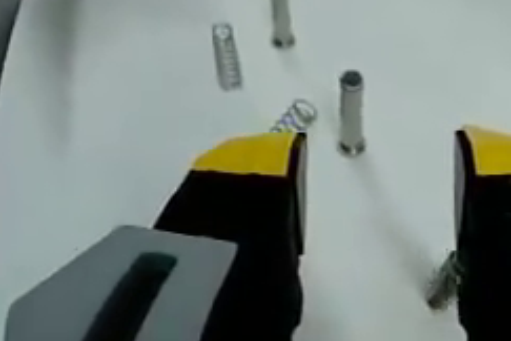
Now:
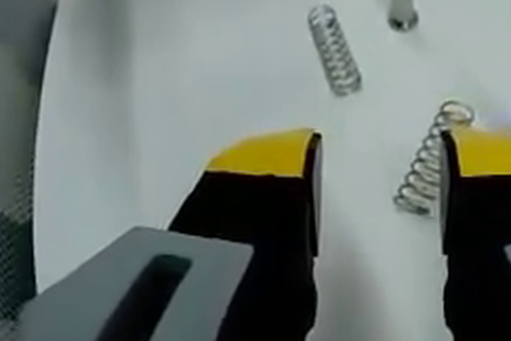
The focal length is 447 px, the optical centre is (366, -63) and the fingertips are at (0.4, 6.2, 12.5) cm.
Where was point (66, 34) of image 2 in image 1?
[26, 35]
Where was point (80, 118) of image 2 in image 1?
[36, 104]
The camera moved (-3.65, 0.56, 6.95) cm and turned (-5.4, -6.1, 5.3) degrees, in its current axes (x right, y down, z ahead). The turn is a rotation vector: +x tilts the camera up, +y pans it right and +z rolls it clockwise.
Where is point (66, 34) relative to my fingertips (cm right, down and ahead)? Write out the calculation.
In image 1: (26, 35)
Lens distortion: too large to triangulate
Depth by eye ≈ 25.0 cm
Right of the camera ≈ -20.5 cm
Down from the camera ≈ 6.7 cm
From the fingertips = (right, down, depth) - fingertips = (-20.5, 6.7, 25.0) - (0.4, 6.2, 12.5) = (-20.9, 0.5, 12.5) cm
Between the fingers? no
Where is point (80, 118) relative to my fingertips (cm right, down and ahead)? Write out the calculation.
In image 1: (36, 104)
Lens distortion: too large to triangulate
Depth by eye ≈ 19.3 cm
Right of the camera ≈ -15.6 cm
Down from the camera ≈ 10.0 cm
From the fingertips = (right, down, depth) - fingertips = (-15.6, 10.0, 19.3) - (0.4, 6.2, 12.5) = (-16.0, 3.8, 6.8) cm
Between the fingers? no
